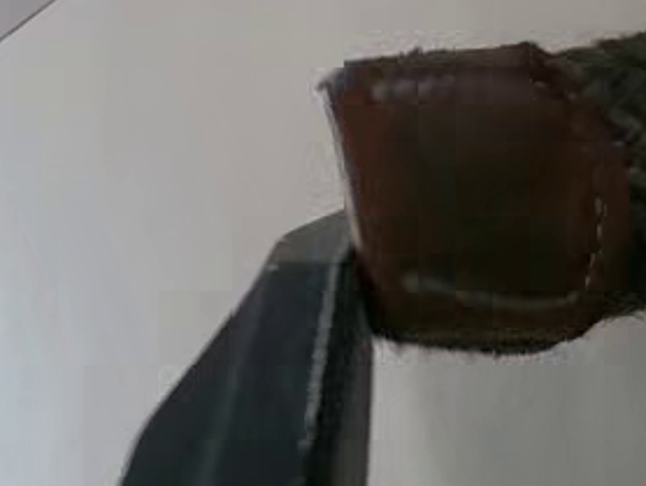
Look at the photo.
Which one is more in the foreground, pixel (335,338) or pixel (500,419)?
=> pixel (335,338)
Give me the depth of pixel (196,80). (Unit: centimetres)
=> 16.6
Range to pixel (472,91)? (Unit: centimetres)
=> 8.6
